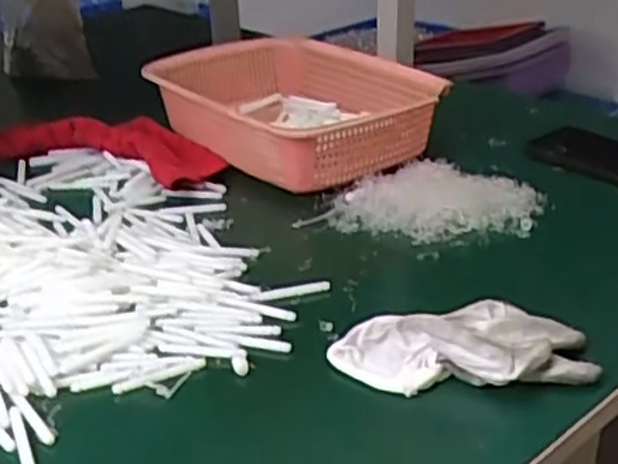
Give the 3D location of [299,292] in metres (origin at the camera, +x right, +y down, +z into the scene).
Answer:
(-0.007, 0.043, 0.587)

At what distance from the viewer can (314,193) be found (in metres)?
0.73

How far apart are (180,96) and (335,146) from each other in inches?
6.61

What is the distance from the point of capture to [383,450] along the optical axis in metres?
0.46

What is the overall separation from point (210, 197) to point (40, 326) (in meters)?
0.22

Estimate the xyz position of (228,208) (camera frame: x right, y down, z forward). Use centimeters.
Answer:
(-7.0, -2.0, 70.8)

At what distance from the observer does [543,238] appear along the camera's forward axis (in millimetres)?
650

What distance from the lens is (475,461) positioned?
1.425ft

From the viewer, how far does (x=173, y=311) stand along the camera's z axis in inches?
22.11

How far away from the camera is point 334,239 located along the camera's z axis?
0.66 meters

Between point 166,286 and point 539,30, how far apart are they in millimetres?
1361

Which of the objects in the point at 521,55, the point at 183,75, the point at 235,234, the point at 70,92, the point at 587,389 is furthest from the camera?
the point at 521,55

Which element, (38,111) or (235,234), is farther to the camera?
(38,111)

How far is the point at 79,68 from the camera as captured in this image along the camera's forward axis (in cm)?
103.7

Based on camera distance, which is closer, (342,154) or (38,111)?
(342,154)

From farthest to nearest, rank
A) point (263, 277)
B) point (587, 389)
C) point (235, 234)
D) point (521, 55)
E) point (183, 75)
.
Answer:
point (521, 55), point (183, 75), point (235, 234), point (263, 277), point (587, 389)

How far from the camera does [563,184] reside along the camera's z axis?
28.17 inches

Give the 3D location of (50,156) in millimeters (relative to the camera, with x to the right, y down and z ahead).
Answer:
(-265, -78, 838)

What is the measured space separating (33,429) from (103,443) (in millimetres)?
43

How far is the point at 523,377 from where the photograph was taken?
47.8 centimetres

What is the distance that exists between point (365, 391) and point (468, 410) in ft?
0.20

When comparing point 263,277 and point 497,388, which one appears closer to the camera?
point 497,388

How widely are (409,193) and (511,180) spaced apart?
97mm
